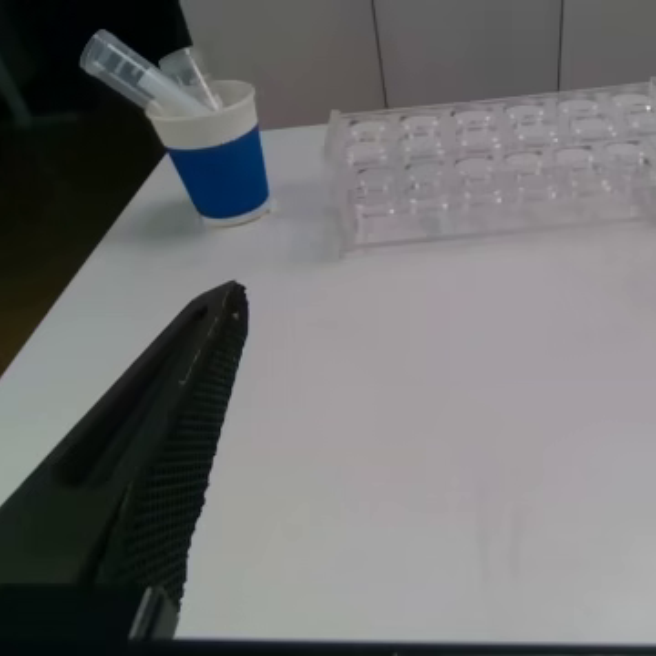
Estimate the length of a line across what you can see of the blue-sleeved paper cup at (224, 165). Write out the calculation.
Physical size: about 8.6 cm
Edge pixels: (206, 115), (245, 221)
Size in the image = sqrt((245 - 206)^2 + (221 - 115)^2) = 113 px
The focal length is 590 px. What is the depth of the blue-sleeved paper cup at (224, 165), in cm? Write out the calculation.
Distance = focal length * physical size / size in the image = 590 * 8.6 / 113 = 44.9 cm
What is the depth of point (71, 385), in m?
0.342
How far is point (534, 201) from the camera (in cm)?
40.7
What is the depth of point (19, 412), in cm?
32.9
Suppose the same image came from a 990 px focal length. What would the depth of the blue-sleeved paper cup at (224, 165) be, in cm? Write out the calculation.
Distance = focal length * physical size / size in the image = 990 * 8.6 / 113 = 75.3 cm
